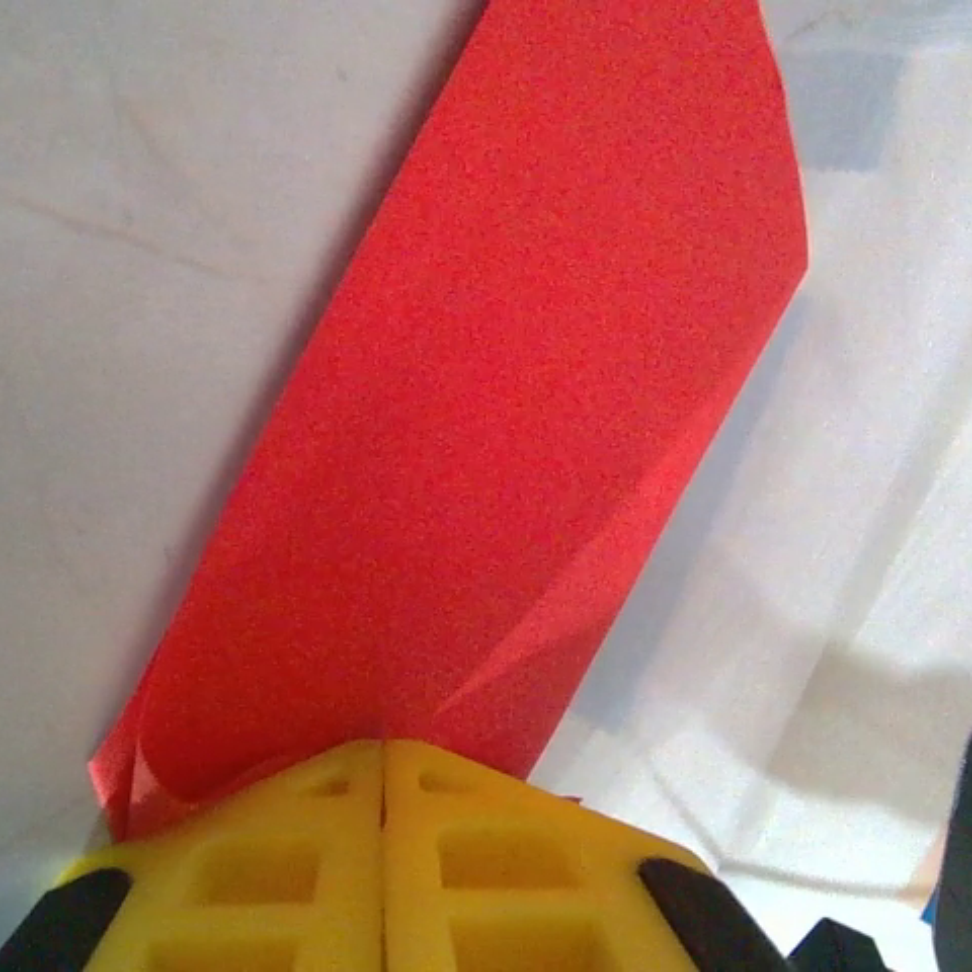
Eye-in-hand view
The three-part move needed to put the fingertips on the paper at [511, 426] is 1.4 centimeters to the right, 4.0 centimeters up and 1.2 centimeters forward.
